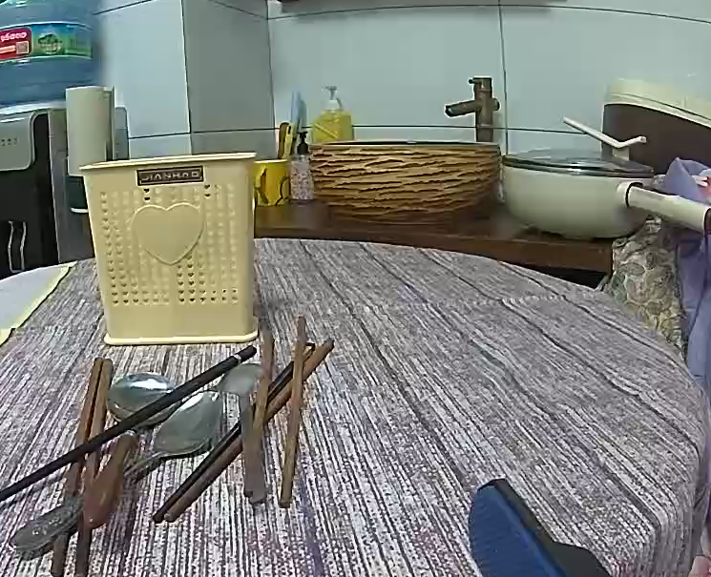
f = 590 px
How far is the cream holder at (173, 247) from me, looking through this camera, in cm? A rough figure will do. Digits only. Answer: 45
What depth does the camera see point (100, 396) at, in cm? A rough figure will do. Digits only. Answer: 36
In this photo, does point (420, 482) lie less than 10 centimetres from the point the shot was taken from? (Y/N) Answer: N
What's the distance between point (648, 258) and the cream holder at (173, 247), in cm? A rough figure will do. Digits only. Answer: 75
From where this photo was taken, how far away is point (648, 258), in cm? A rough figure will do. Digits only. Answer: 87
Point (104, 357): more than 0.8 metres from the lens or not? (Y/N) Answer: N
